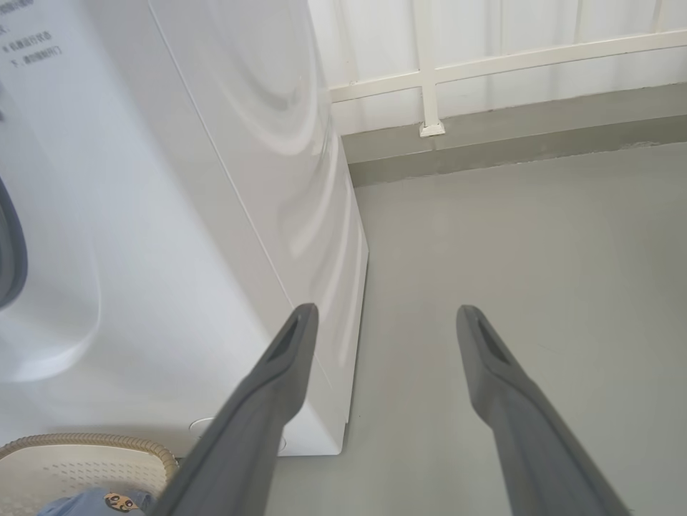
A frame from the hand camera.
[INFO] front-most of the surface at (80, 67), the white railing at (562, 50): surface at (80, 67)
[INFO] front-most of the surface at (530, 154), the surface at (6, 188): surface at (6, 188)
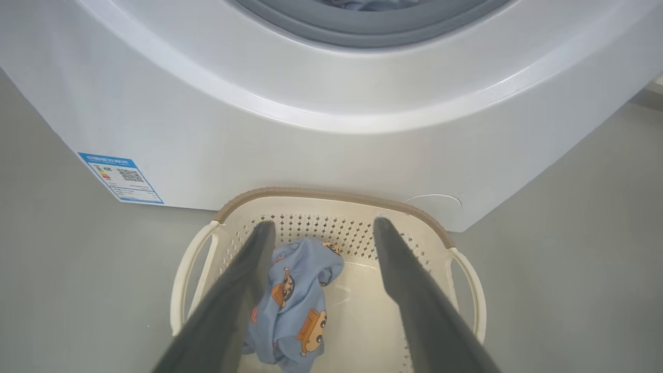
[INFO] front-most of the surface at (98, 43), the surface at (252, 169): surface at (98, 43)
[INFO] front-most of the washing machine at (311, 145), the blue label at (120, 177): washing machine
